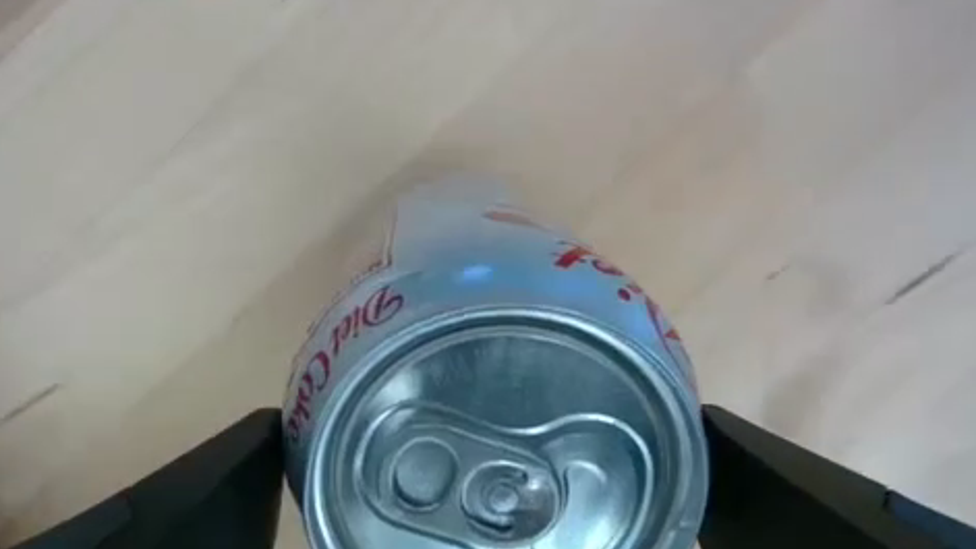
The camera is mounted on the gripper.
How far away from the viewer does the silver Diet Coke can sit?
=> around 9.7 cm
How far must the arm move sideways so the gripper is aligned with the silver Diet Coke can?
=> 0.3 cm right
